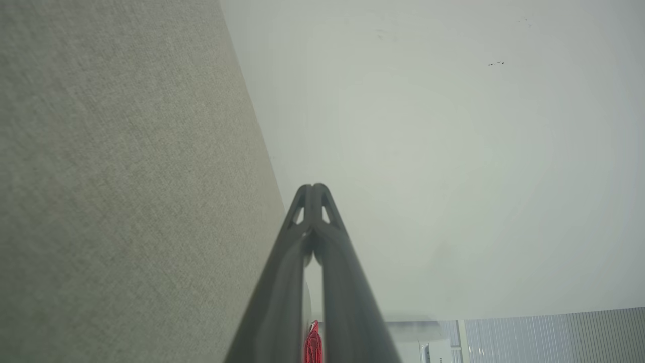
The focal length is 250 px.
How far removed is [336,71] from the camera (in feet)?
1.677
